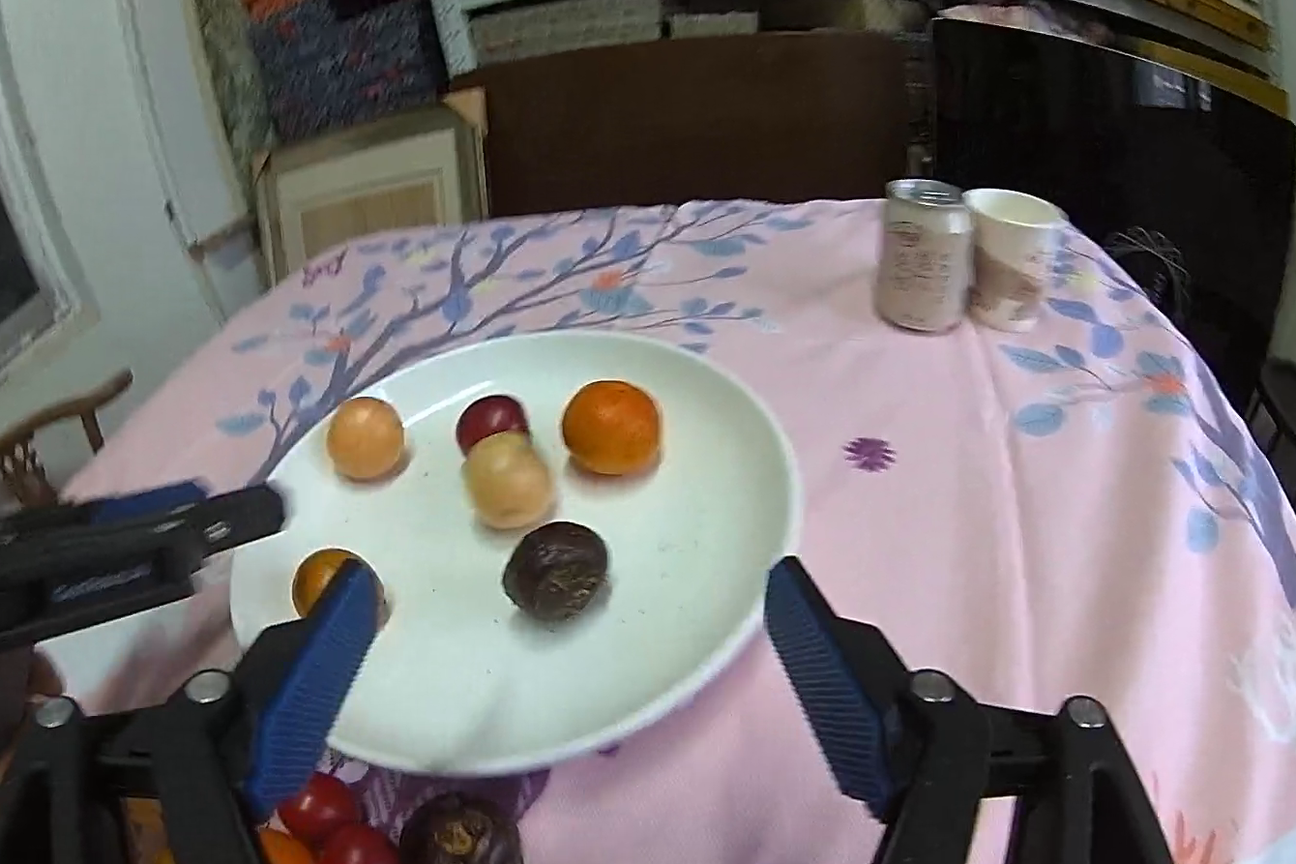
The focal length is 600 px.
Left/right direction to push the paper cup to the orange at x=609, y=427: left.
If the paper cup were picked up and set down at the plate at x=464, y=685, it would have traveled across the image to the left.
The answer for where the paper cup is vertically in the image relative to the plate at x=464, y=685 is up.
